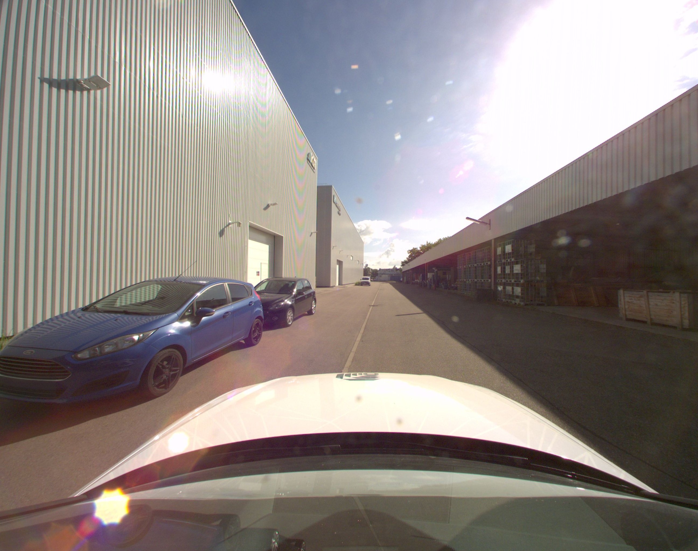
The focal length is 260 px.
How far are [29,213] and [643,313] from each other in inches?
624

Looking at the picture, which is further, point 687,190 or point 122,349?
point 687,190

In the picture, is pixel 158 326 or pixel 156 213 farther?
pixel 156 213

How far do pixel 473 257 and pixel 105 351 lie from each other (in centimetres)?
2154

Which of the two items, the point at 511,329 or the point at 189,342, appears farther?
the point at 511,329

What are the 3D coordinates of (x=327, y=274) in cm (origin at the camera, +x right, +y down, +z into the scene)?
(-370, 6, 3713)

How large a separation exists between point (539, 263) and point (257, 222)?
1559 cm

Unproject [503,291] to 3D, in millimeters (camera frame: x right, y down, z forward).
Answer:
(8610, 987, 15006)

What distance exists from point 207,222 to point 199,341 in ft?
28.6

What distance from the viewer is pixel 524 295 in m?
12.9

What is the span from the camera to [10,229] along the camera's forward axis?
521 cm

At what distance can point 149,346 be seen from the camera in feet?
10.1

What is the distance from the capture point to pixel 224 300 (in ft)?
16.2

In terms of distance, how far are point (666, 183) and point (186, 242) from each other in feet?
62.8

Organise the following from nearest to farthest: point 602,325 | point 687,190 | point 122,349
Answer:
point 122,349 → point 602,325 → point 687,190

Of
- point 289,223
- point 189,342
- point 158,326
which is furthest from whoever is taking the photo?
point 289,223

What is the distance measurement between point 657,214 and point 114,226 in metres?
24.4

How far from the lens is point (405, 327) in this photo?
26.3ft

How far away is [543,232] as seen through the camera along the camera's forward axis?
21.0 metres

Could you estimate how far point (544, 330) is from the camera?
7.17 meters

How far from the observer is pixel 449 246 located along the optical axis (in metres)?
27.4

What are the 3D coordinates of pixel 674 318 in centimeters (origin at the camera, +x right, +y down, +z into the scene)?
(854, 118, 696)

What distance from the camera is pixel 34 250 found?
5.55m
